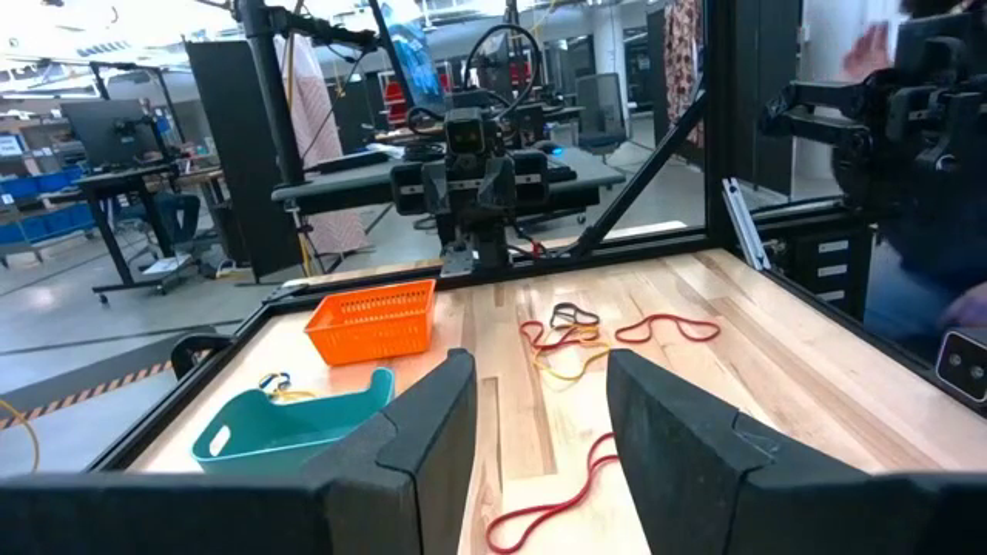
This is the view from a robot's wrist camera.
Assuming grippers parked at each side edge of the image and the closer one picks things up, will the left gripper pick up the teal basket at <275, 433>?
yes
As a diptych made by cutting this image in two, which panel omits the part of the teal basket at <275, 433>, left or right?
right
